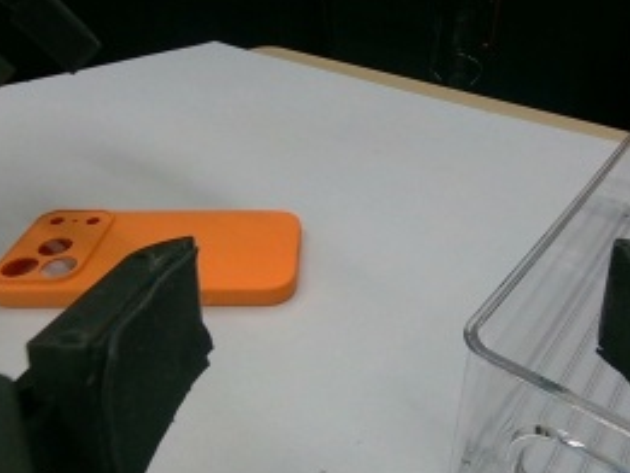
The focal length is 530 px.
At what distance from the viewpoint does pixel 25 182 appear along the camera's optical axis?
379mm

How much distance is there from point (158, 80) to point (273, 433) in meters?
0.464

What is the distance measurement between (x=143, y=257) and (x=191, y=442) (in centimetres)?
13.8

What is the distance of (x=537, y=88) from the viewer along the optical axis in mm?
1802

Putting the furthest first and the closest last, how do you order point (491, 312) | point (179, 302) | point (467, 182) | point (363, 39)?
1. point (363, 39)
2. point (467, 182)
3. point (491, 312)
4. point (179, 302)

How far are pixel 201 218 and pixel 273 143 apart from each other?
0.452 ft

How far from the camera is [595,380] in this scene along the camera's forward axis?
0.699 ft

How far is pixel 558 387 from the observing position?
12.5 cm

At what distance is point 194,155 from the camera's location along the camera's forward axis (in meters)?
0.412

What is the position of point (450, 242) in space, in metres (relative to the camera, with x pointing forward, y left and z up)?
(0.304, -0.080, -0.004)

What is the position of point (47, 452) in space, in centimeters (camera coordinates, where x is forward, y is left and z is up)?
(6.4, 3.1, -2.5)

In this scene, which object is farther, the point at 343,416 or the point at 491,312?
the point at 343,416

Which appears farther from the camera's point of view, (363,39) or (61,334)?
(363,39)

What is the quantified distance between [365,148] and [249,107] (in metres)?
0.138

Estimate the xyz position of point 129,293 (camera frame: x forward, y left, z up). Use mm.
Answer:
(74, 25, -8)

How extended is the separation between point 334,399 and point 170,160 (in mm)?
256

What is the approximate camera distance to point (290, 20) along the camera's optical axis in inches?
68.22

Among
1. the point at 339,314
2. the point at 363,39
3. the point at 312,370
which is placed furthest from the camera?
the point at 363,39

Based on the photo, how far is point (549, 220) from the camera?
0.321 m

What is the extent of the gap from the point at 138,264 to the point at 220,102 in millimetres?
453

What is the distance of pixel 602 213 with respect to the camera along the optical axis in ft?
0.798

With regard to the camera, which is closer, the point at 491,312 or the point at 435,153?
the point at 491,312

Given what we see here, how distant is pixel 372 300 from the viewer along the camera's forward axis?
26.4cm
